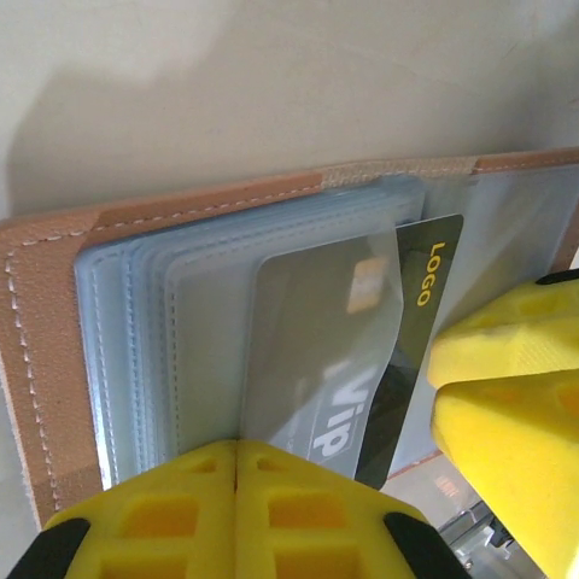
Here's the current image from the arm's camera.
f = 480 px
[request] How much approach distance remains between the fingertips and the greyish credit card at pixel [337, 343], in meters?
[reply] 0.012 meters
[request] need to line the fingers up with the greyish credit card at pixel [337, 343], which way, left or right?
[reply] right
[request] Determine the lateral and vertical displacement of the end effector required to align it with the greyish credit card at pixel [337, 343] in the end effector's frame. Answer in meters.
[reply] right 0.020 meters / up 0.021 meters
